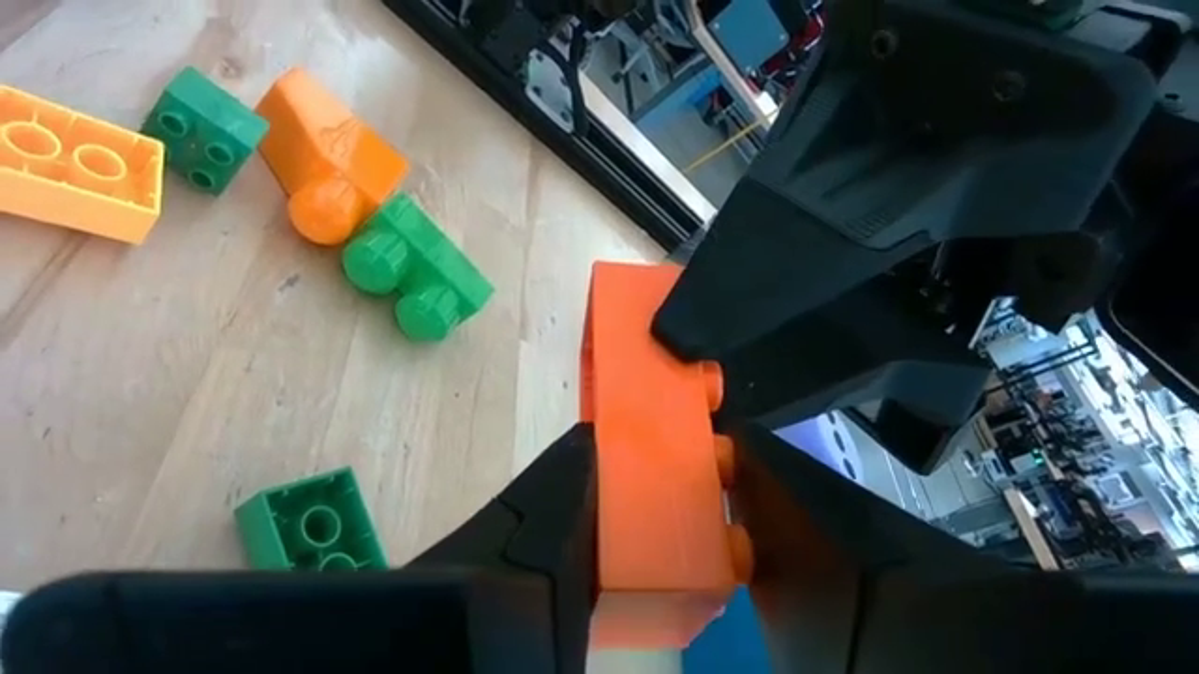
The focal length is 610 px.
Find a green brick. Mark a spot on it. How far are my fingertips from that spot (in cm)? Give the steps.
Where the fingertips would meet: pixel (662, 443), depth ~ 10.9 cm
Green brick: pixel (210, 130), depth ~ 21.7 cm
Ahead = object depth - fingertip depth = 21.7 - 10.9 = 10.8 cm
Right of the fingertips ~ -15.3 cm
Down from the fingertips ~ -9.5 cm
Total distance = sqrt(ahead**2 + right**2 + down**2) = sqrt(10.8**2 + (-15.3)**2 + (-9.5)**2) = 21.0 cm
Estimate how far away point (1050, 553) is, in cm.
200.7
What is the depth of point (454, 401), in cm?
28.7
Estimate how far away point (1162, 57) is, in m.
0.101
